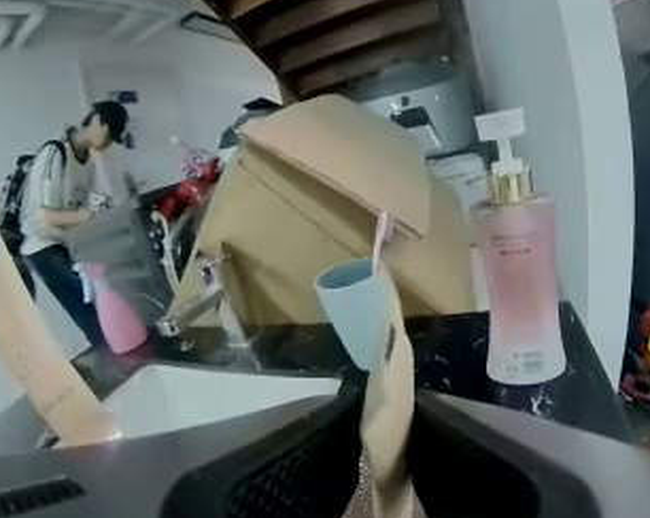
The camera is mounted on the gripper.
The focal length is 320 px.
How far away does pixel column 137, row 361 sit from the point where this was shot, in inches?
24.5 in.
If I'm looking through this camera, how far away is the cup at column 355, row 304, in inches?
13.3 in.
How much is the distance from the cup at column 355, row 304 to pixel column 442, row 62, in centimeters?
132.8 cm.
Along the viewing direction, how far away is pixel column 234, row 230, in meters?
0.492 m.
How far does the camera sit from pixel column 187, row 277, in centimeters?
61.9 cm.
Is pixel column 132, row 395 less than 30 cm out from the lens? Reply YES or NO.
NO.
